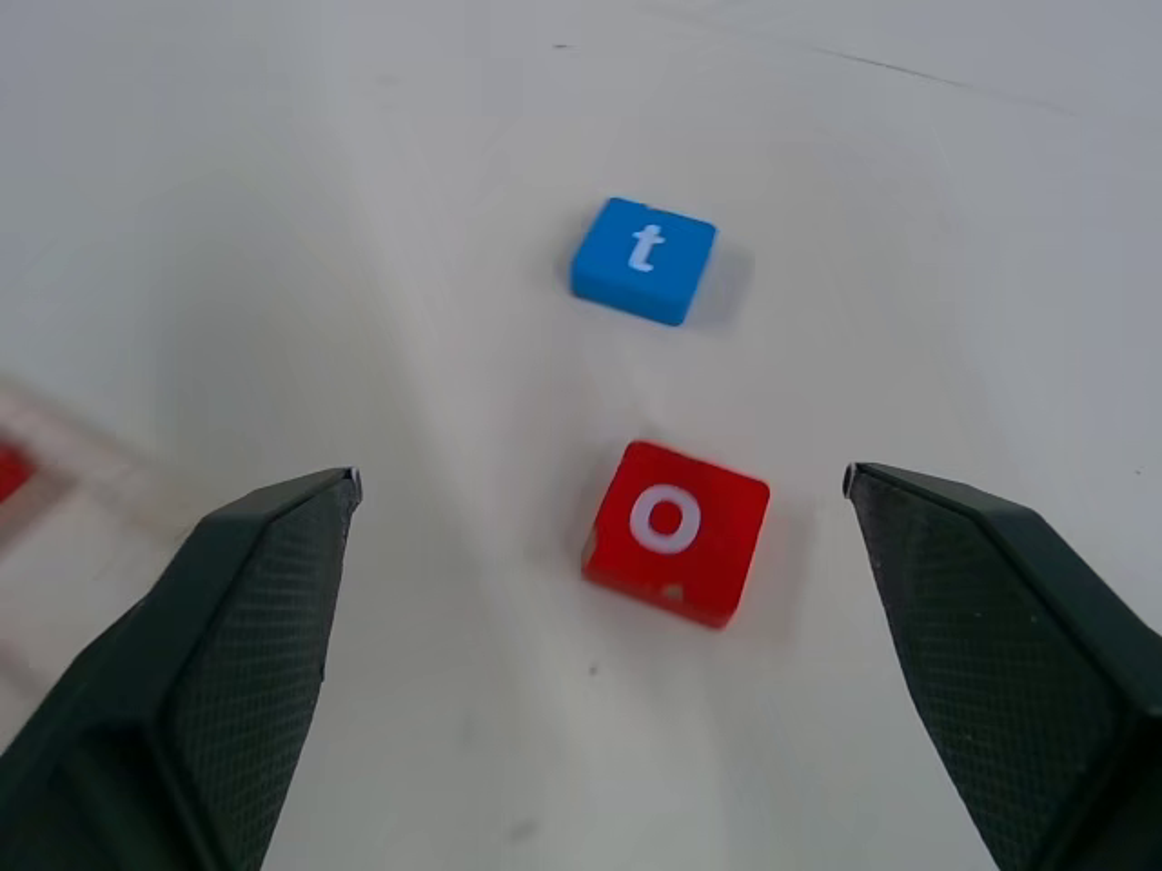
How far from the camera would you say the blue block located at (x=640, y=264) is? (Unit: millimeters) 177 millimeters
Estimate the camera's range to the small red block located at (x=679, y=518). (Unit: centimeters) 14.2 centimeters
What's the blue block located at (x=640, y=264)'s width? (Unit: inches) 1.2 inches
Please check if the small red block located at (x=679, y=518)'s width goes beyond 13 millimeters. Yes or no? yes
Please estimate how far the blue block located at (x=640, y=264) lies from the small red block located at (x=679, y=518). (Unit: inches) 2.7 inches
